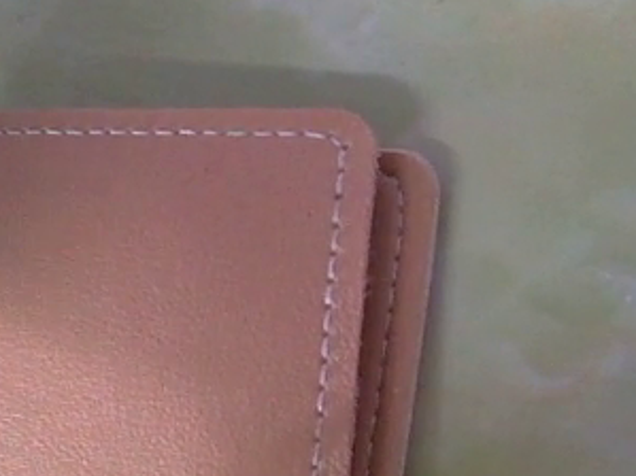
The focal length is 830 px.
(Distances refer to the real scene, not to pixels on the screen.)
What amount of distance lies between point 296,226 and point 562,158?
29mm

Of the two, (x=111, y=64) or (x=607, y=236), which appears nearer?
(x=607, y=236)

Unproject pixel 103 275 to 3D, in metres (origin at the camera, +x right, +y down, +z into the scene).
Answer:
(-0.026, 0.004, 0.098)

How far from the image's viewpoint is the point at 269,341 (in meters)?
0.092

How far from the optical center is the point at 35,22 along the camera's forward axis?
0.404 feet

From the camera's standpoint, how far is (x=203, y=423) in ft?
0.306

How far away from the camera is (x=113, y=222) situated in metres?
0.098

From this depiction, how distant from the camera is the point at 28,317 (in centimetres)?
10.1

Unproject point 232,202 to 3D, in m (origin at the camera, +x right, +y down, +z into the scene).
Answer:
(-0.010, -0.004, 0.094)

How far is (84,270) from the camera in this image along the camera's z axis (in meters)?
0.099

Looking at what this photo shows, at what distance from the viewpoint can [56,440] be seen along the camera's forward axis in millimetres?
99

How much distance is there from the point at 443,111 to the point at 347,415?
1.42 inches

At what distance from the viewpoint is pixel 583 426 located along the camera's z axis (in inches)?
3.52

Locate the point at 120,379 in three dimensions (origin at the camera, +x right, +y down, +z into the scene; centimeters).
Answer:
(-2.4, 1.7, 9.7)

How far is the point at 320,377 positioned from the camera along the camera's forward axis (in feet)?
0.295

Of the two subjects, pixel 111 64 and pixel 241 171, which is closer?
pixel 241 171

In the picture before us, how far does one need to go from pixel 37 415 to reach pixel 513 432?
58 millimetres

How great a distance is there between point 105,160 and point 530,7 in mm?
51

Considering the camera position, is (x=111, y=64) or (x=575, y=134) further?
(x=111, y=64)

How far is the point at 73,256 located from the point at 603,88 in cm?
6.2

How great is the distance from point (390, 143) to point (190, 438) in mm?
42
